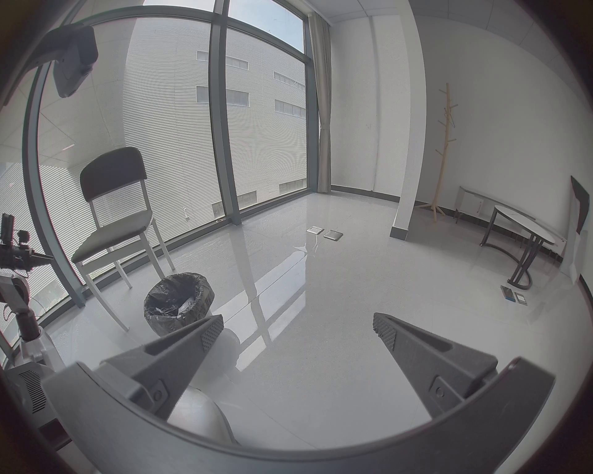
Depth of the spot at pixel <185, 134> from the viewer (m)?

~0.990 m

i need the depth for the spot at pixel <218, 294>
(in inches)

~29.7 in

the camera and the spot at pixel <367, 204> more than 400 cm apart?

no

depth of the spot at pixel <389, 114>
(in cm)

~164.8 cm

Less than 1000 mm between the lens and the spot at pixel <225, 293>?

yes

